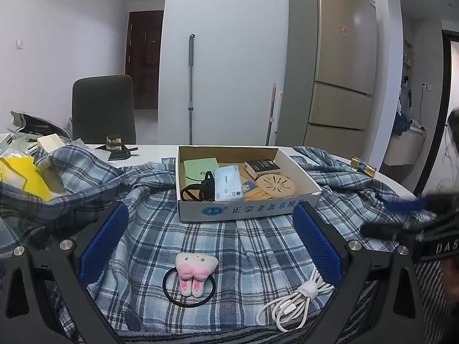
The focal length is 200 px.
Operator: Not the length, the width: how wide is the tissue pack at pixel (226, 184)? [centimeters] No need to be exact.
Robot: around 4 centimeters
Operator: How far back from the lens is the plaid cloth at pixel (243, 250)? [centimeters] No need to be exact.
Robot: around 23 centimeters
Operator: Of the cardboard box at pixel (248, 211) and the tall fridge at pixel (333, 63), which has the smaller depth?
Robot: the cardboard box
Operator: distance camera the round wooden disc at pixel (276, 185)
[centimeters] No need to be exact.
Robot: around 35 centimeters
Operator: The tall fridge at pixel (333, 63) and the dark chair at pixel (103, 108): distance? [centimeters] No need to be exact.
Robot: around 131 centimeters
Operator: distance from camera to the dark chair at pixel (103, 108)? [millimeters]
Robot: around 948 millimeters
